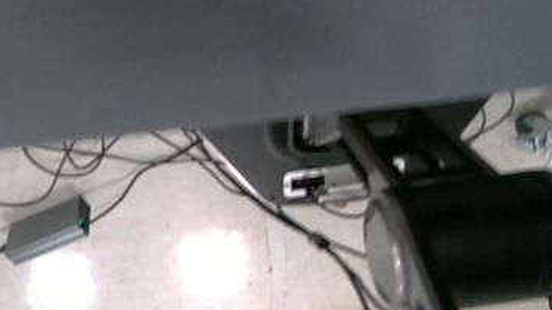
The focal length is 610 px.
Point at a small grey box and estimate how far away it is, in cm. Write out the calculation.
Pixel: (50, 232)
Edges: (1, 250), (89, 212)
Span in the image = √((89 − 1)² + (250 − 212)²) = 96 px
Actual span ≈ 21.9 cm
Depth = focal length × actual span / span in the image = 610 × 21.9 / 96 = 139.2 cm
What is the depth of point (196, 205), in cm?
141.9
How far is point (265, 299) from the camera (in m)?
1.651
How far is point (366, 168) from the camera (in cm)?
70.3
